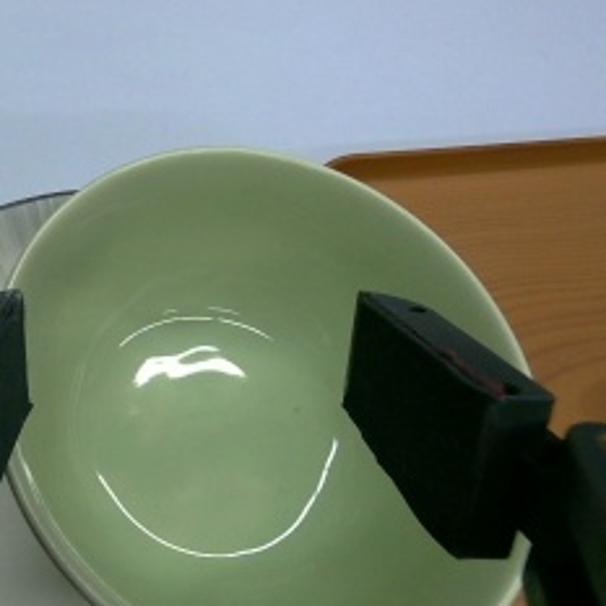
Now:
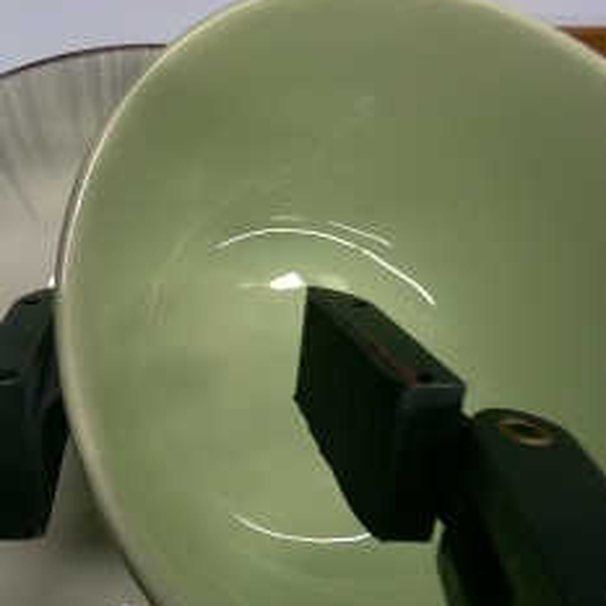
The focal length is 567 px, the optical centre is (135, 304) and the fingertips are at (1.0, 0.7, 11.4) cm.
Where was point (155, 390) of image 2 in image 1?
[86, 450]
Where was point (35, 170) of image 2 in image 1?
out of view
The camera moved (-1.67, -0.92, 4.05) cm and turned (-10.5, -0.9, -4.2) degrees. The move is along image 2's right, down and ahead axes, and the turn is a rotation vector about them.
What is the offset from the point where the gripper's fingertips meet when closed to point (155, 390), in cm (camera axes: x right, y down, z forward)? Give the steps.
Match in image 1: (86, 450)
Lens distortion: small
Corrected for the turn = (86, 450) rotated by (10.5, 0.9, 4.2) degrees = (90, 340)
Disparity in x = 90 - 155 = -65 px
Pixels from centre = 90 - 135 = -45 px
Depth = (focal length × move right - pixels from centre × move ahead) / disparity = (567 × (-1.67) - (-45) × 4.05) / (-65) = (-946.89 - (-182.25)) / (-65) = -764.64 / (-65) = 11.8 cm
Right of the camera = (x - centre x) × depth / focal length = (155 - 135) × 11.8 / 567 = 0.4 cm
Down from the camera = (y - centre y) × depth / focal length = (390 - 304) × 11.8 / 567 = 1.8 cm
From the fingertips = (right, down, depth) - fingertips = (0.4, 1.8, 11.8) - (1.0, 0.7, 11.4) = (-0.6, 1.1, 0.4) cm
Would closing now pinch that exact spot? maybe
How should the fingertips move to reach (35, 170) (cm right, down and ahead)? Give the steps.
Match in image 1: out of view, so can't triangulate
Estimated depth ≈ 13.8 cm
Right of the camera = (x - centre x) × depth / focal length = (35 - 135) × 13.8 / 567 = -2.4 cm
Down from the camera = (y - centre y) × depth / focal length = (170 - 304) × 13.8 / 567 = -3.3 cm
From the fingertips = (right, down, depth) - fingertips = (-2.4, -3.3, 13.8) - (1.0, 0.7, 11.4) = (-3.4, -4.0, 2.4) cm
Would closing now pinch that exact spot? no
